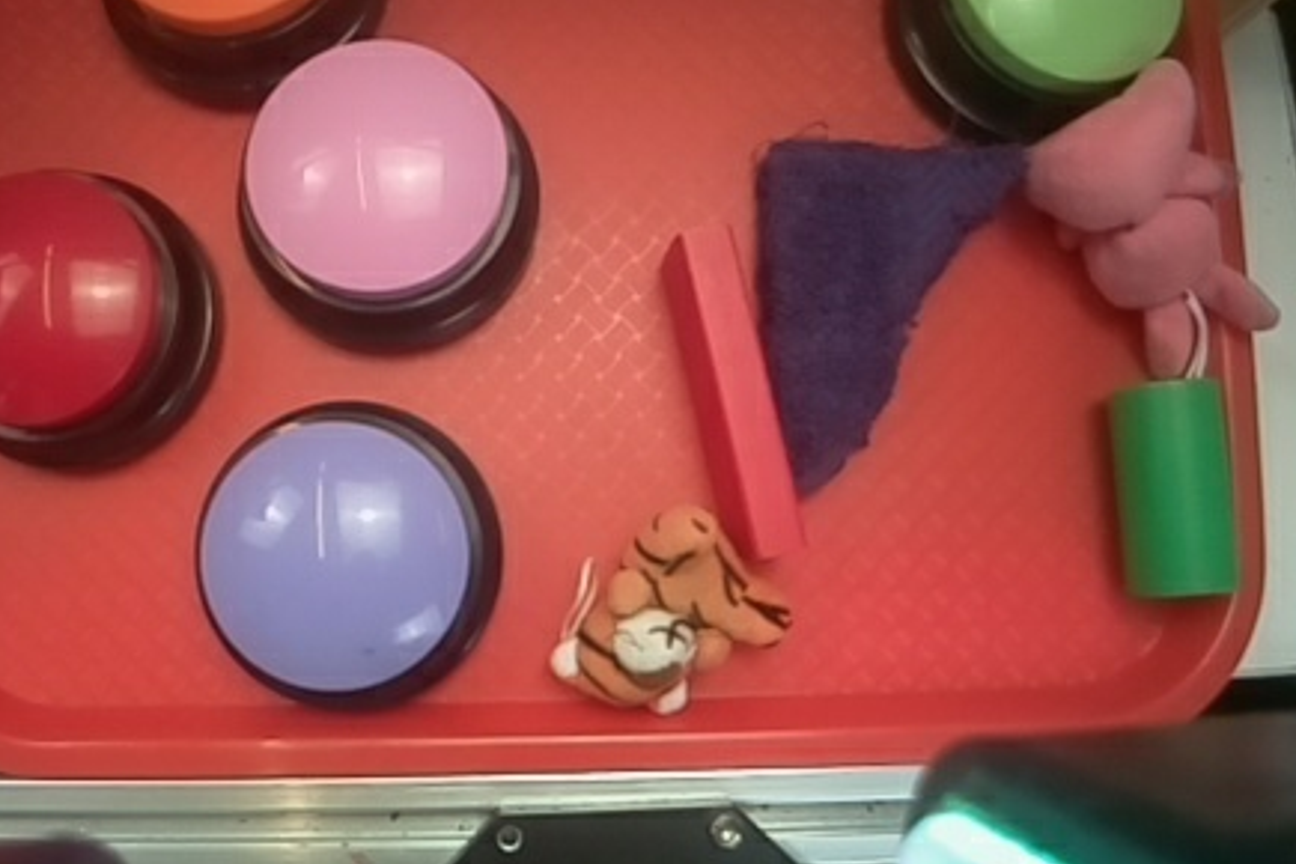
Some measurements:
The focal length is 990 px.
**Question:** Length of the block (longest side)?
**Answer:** ~9.1 centimetres

